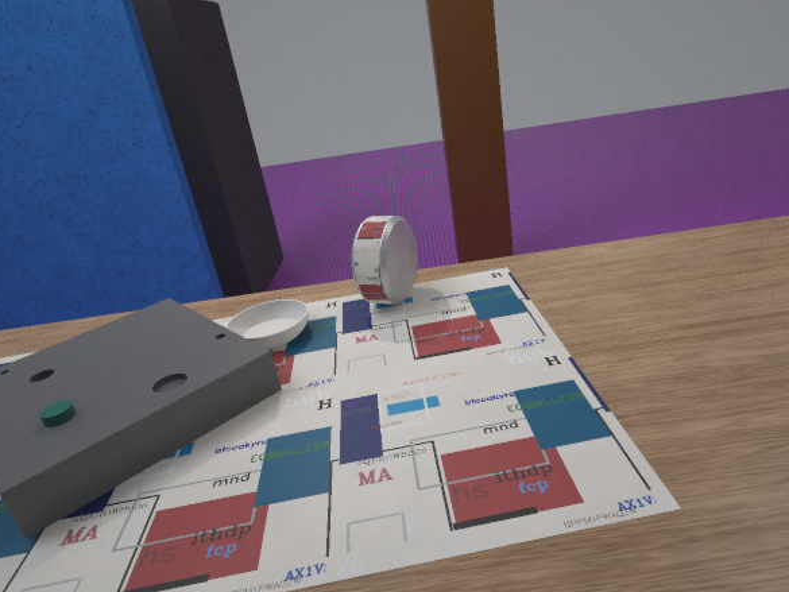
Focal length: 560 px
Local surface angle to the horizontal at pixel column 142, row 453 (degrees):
90
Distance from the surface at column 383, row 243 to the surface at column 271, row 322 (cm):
14
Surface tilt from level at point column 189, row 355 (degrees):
0
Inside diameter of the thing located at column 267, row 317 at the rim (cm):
7
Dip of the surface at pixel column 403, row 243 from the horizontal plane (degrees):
90
